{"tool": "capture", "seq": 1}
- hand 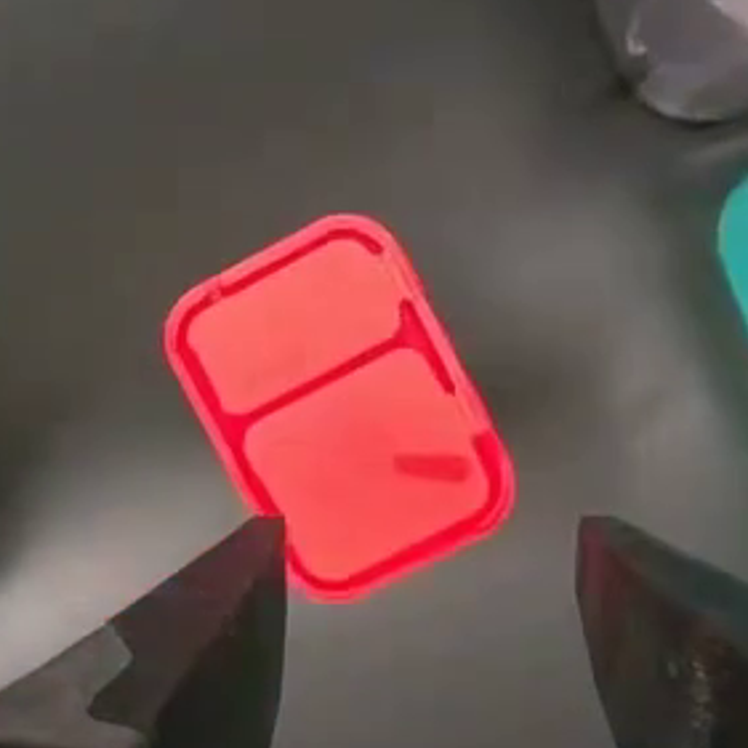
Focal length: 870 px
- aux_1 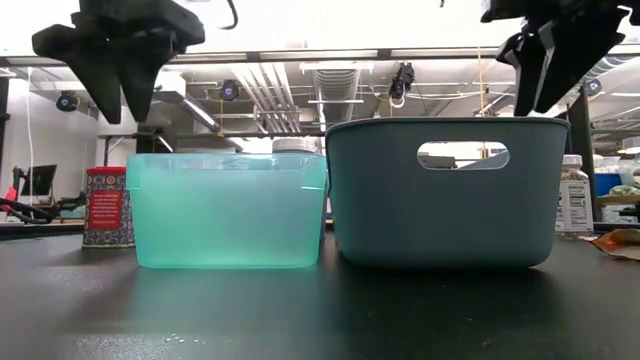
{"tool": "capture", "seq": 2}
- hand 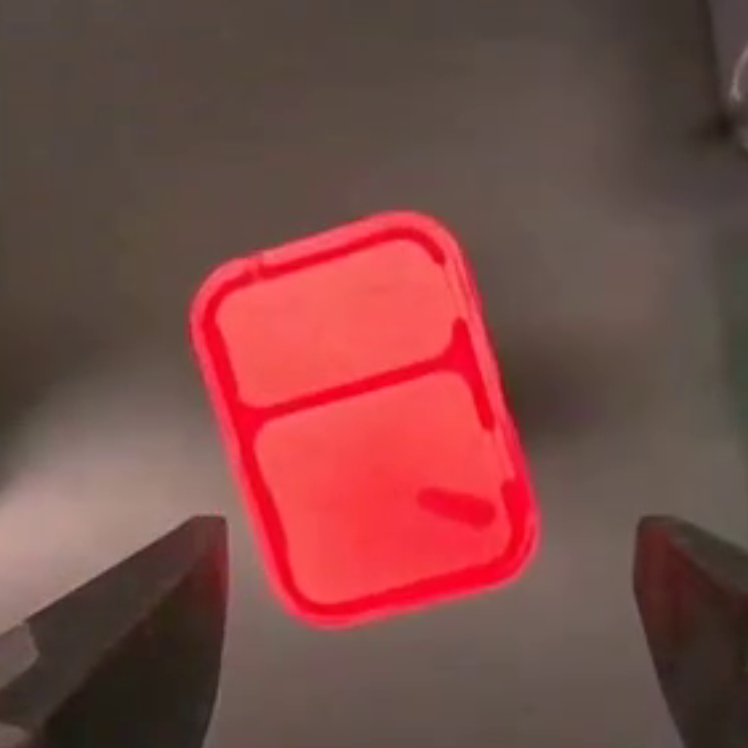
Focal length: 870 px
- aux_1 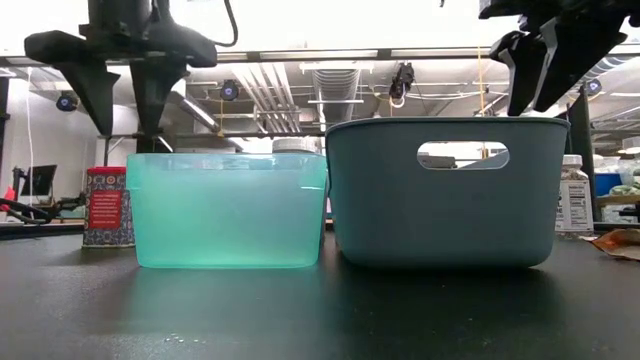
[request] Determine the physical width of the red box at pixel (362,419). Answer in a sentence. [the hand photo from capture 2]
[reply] It measures about 0.048 m.
